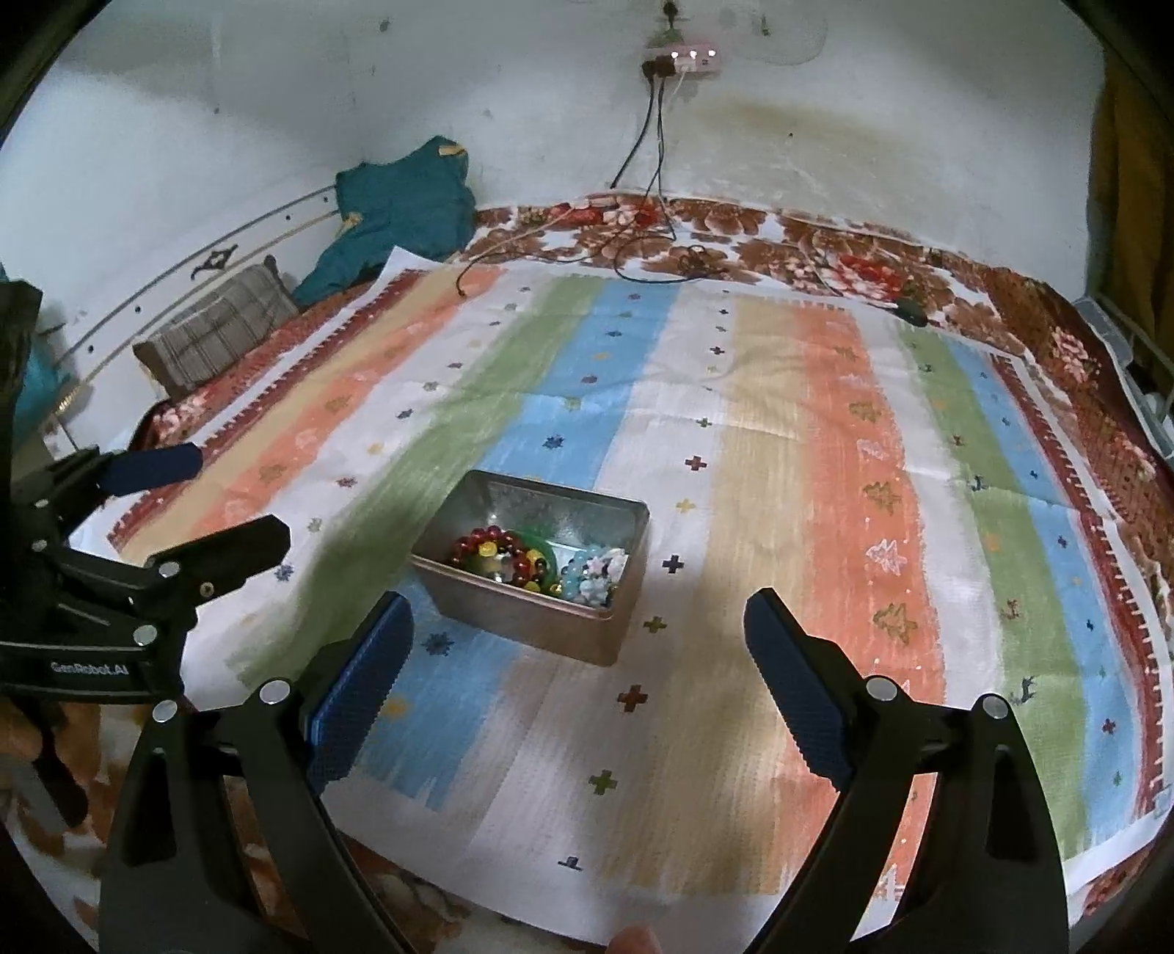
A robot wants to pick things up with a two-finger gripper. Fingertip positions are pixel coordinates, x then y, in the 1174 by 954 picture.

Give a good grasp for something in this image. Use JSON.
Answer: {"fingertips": [[515, 649], [538, 589]]}

